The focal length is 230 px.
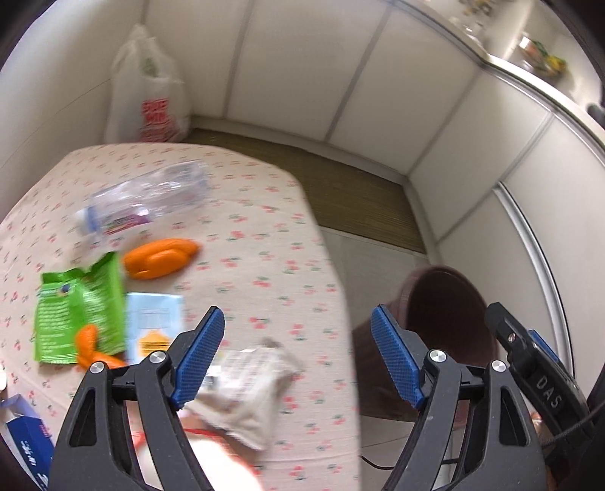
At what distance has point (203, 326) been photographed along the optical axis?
0.092 metres

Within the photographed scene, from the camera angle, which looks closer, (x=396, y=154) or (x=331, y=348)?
(x=331, y=348)

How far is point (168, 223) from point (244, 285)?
122 millimetres

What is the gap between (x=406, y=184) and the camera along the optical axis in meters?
0.954

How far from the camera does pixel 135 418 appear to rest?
0.424 feet

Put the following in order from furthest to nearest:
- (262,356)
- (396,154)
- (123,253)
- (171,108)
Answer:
(396,154), (171,108), (123,253), (262,356)

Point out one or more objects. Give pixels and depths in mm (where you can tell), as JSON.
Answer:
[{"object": "clear plastic bottle", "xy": [151, 200]}, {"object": "green packet", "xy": [81, 306]}, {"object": "blue box", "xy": [26, 442]}, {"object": "white plastic bag", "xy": [149, 90], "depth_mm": 453}, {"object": "floral table", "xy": [264, 211], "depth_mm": 305}, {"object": "light blue carton", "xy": [153, 325], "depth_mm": 154}]

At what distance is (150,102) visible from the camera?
48.4 centimetres

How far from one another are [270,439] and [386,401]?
0.526ft

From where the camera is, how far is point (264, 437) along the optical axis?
0.472ft

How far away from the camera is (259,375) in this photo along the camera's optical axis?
16.4 cm

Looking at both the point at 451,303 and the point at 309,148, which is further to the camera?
the point at 309,148

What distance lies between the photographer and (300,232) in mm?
305

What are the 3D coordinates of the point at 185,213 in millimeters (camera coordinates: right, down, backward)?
(-141, -47, -267)

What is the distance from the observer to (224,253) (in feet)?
0.834

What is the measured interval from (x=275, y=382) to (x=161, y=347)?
0.098m

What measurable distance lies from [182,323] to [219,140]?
31.44 inches

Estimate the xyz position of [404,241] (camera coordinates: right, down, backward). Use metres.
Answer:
(0.385, -0.035, -0.781)
